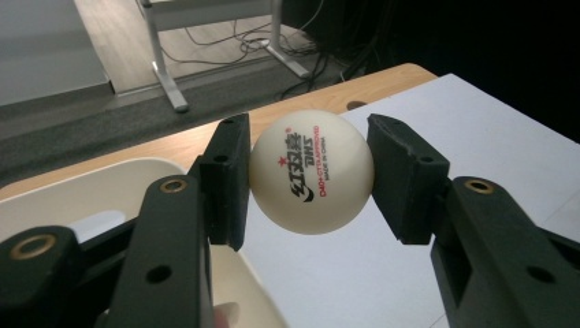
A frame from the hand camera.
The distance from the camera to the surface at [379, 220] is 35.7 centimeters.
In the real scene, the white ball at [312, 170] and the surface at [497, 219] are separated by 5.2 centimeters, point to point.
The depth of the surface at [160, 104] exceeds that of the surface at [461, 164] by 116.0 centimeters.
Of the surface at [404, 58] and the white ball at [312, 170], the one farther from the camera is the surface at [404, 58].
Of the surface at [497, 219] and the surface at [89, 92], the shallower in depth is the surface at [497, 219].
The estimated depth of the surface at [151, 22] from the camera is 153.0 centimeters.
The surface at [151, 22] and the surface at [404, 58] sit about 134.1 centimeters from each other.
